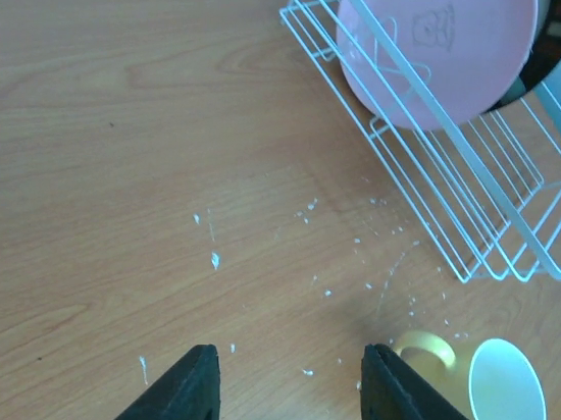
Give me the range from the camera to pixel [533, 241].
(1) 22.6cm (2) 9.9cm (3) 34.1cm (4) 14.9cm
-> 3
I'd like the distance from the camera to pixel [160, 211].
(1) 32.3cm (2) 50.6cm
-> 1
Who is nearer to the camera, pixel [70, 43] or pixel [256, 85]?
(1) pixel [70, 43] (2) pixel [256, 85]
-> 1
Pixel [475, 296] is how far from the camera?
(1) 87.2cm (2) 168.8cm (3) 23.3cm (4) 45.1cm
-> 4
